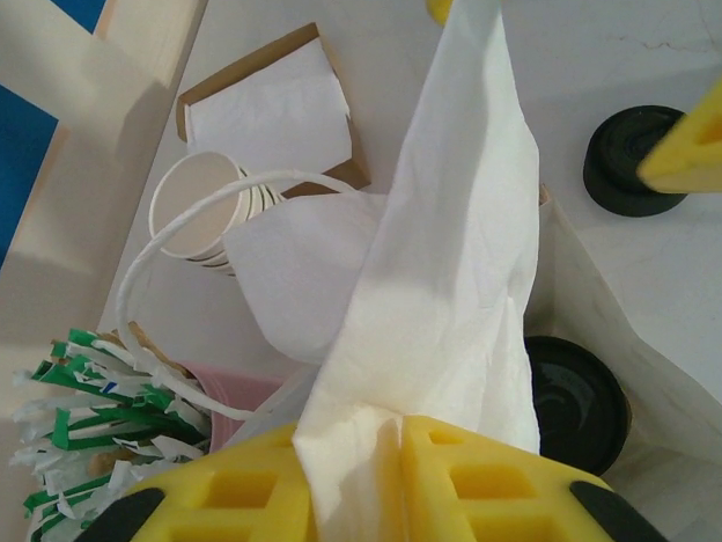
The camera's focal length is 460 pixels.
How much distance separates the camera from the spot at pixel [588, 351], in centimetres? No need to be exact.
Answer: 27 centimetres.
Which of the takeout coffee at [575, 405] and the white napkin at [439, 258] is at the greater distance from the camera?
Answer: The takeout coffee.
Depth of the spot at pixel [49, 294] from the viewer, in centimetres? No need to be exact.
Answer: 57 centimetres.
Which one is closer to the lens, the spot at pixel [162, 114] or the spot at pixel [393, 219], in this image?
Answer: The spot at pixel [393, 219].
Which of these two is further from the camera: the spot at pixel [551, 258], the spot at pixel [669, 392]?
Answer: The spot at pixel [551, 258].
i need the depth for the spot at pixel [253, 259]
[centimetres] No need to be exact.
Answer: 15 centimetres.
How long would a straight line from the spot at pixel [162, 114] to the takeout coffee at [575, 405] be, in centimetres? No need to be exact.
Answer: 69 centimetres.
